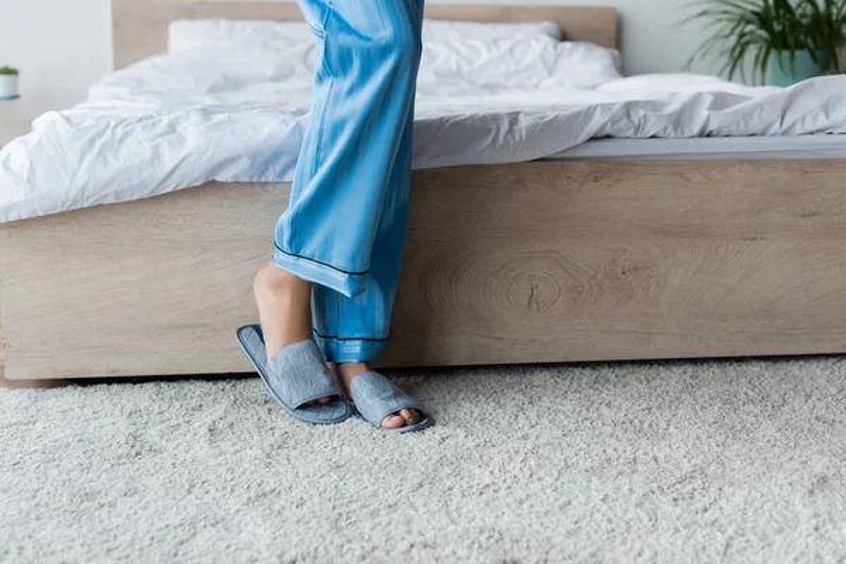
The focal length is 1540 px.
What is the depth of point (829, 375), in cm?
277.1
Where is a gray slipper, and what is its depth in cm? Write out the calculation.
Position in the image: (296, 378)
Opposite edges: (238, 329), (346, 419)
Size in the image = sqrt((346 - 238)**2 + (419 - 329)**2) = 141 px
True size ~ 23.0 cm
Depth = focal length * true size / size in the image = 1540 * 23.0 / 141 = 251.2 cm
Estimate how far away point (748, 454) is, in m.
2.394
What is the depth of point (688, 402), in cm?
261.5
